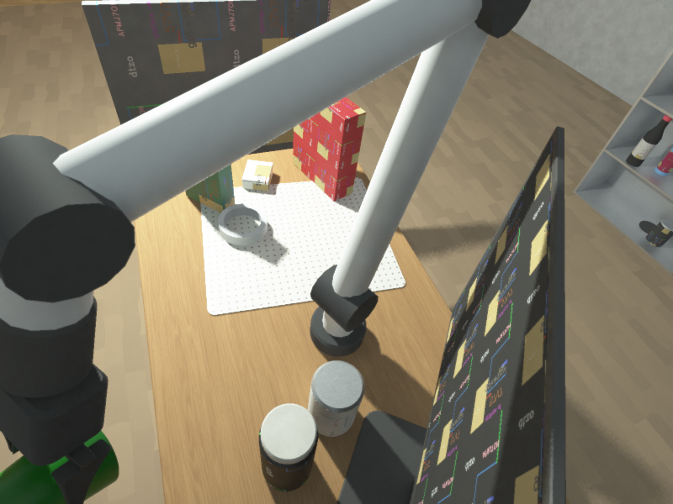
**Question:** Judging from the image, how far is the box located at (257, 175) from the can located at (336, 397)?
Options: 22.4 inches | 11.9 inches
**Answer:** 22.4 inches

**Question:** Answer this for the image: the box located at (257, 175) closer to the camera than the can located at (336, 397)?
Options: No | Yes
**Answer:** No

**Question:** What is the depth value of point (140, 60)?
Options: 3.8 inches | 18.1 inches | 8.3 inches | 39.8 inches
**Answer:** 39.8 inches

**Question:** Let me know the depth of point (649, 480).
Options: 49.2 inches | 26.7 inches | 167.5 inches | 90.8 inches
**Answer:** 49.2 inches

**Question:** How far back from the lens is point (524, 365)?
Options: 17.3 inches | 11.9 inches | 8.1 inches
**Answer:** 11.9 inches

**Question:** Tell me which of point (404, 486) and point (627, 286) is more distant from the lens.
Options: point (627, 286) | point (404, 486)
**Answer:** point (627, 286)

